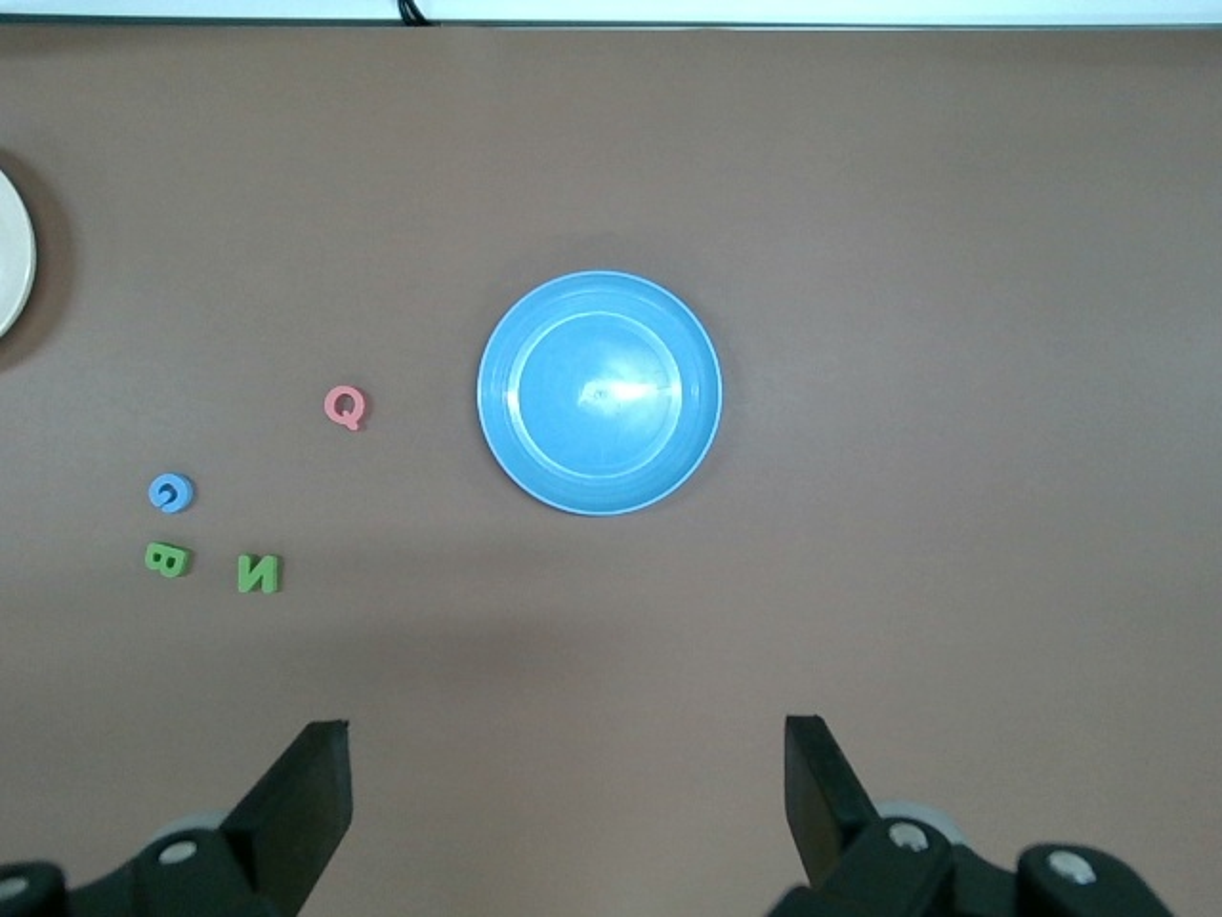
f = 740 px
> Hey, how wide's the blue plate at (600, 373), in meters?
0.20 meters
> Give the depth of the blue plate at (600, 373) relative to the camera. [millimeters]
615 millimeters
